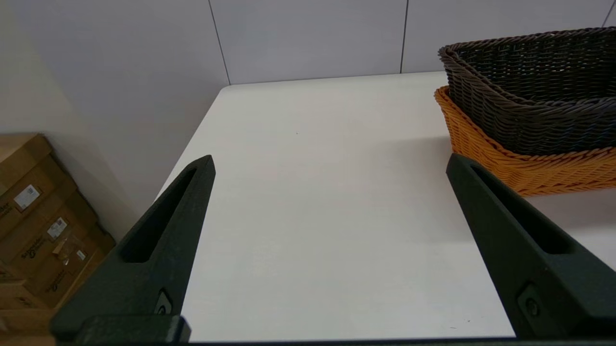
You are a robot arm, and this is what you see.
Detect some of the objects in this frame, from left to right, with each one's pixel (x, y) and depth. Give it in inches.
- brown cardboard box: [19, 153], 31.9 in
- brown cardboard box: [22, 253], 33.2 in
- brown cardboard box: [23, 197], 32.7 in
- brown cardboard box: [29, 321], 39.0 in
- brown cardboard box: [55, 278], 37.4 in
- dark brown wicker basket: [548, 93], 17.7 in
- orange wicker basket: [596, 168], 13.0 in

